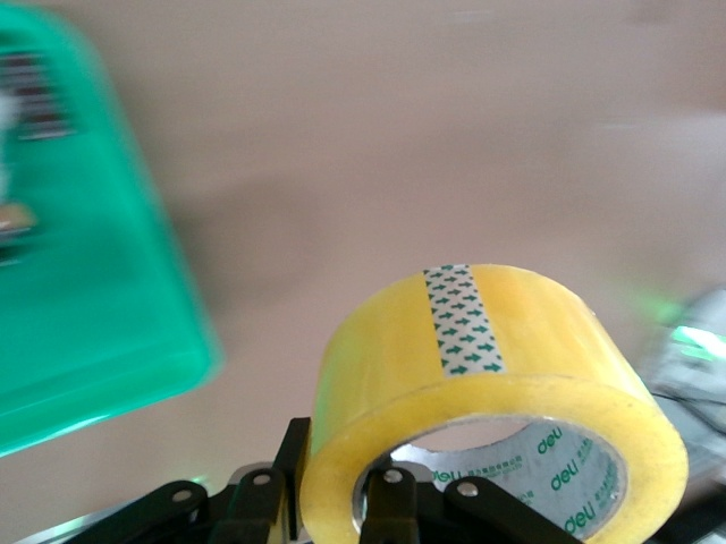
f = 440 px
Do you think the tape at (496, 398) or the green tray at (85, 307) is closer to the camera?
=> the tape
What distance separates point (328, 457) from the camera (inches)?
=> 4.4 in
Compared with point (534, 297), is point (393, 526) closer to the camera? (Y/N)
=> Y
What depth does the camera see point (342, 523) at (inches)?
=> 4.9 in
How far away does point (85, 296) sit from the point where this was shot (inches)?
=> 15.0 in
